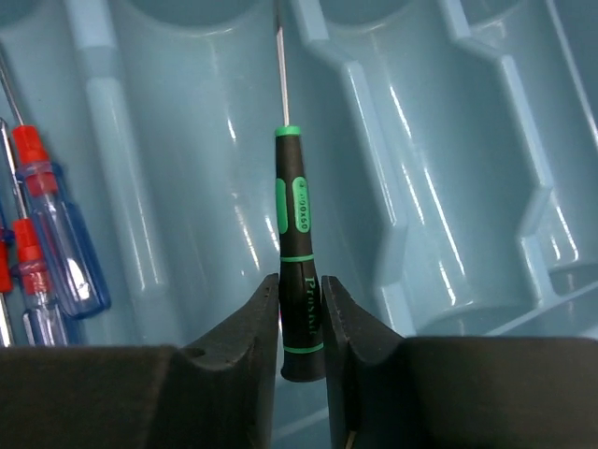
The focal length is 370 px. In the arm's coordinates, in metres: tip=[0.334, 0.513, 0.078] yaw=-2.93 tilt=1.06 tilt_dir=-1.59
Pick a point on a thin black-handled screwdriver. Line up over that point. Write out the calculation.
Thin black-handled screwdriver: at (296, 235)
Where the gripper would land: (298, 284)
Gap right in the image ≈ -0.008 m
Gap up in the image ≈ 0.017 m
Image right, in the arm's axes = (cos(yaw), sin(yaw)) = (cos(-2.93), sin(-2.93)) = (-0.978, -0.210)
Image up, in the arm's axes = (-sin(yaw), cos(yaw)) = (0.210, -0.978)
Move = gap right × image right + gap up × image up = -0.008 × (-0.978, -0.210) + 0.017 × (0.210, -0.978) = (0.011, -0.015) m
Goal = tip + move = (0.334, 0.513) + (0.011, -0.015) = (0.345, 0.498) m
Length of the move = √(0.011² + (-0.015)²) = 0.019 m
Lined up to begin with (within 0.02 m)? 0.019 < 0.02, so yes
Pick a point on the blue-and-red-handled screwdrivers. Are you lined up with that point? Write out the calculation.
Blue-and-red-handled screwdrivers: at (51, 235)
Where the gripper would land: (298, 284)
Gap right in the image ≈ -0.103 m
Gap up in the image ≈ 0.025 m
Image right, in the arm's axes = (cos(yaw), sin(yaw)) = (cos(-2.93), sin(-2.93)) = (-0.978, -0.210)
Image up, in the arm's axes = (-sin(yaw), cos(yaw)) = (0.210, -0.978)
Move = gap right × image right + gap up × image up = -0.103 × (-0.978, -0.210) + 0.025 × (0.210, -0.978) = (0.106, -0.003) m
Goal = tip + move = (0.334, 0.513) + (0.106, -0.003) = (0.440, 0.510) m
Length of the move = √(0.106² + (-0.003)²) = 0.106 m
Lined up (within 0.02 m)? 0.106 ≥ 0.02, so no
